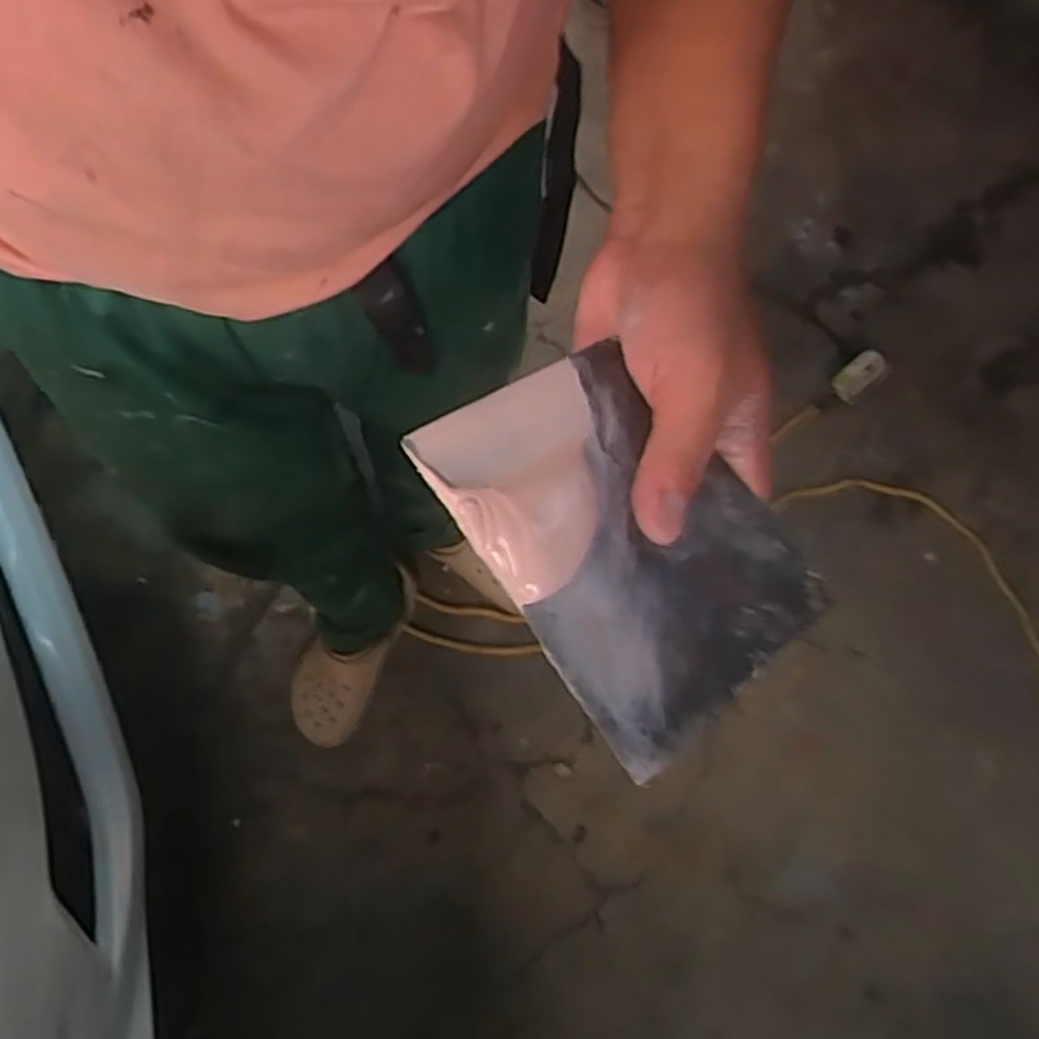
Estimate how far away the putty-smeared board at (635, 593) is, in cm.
29.6
